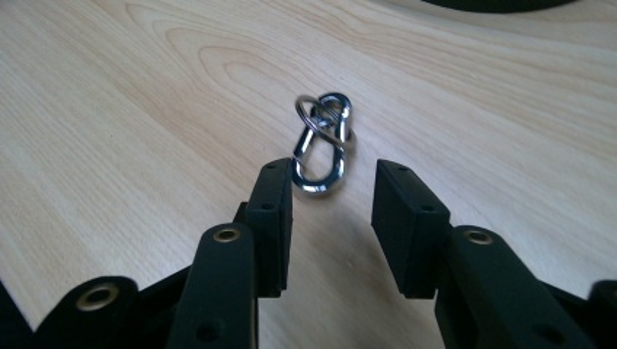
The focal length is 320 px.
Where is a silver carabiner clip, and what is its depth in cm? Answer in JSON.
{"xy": [328, 119], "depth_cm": 13.9}
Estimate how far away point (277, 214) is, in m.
0.071
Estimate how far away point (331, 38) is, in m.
0.164
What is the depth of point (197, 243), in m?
0.125
